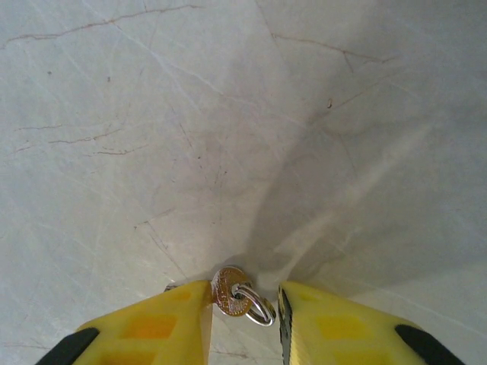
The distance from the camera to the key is 0.093 metres.
